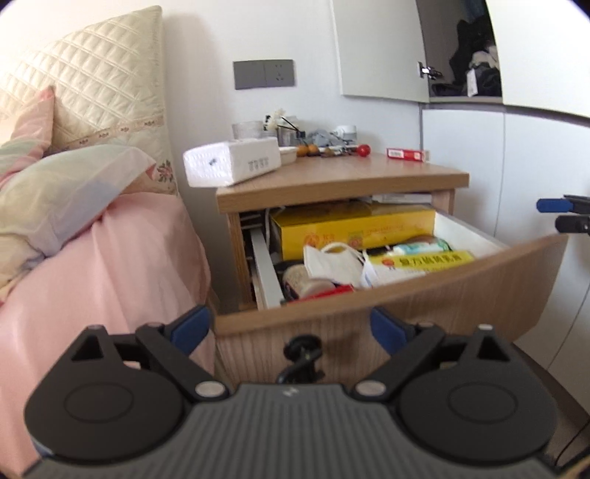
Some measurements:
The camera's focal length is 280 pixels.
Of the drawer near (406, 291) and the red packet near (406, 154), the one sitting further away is the red packet.
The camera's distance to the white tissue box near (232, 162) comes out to 13.6 in.
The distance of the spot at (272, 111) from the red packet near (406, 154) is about 16.1 in.
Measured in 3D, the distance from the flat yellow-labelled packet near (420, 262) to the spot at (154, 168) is 18.1 in.
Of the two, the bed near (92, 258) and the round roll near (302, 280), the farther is the round roll.
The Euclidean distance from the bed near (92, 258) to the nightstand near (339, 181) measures 12.1 in.
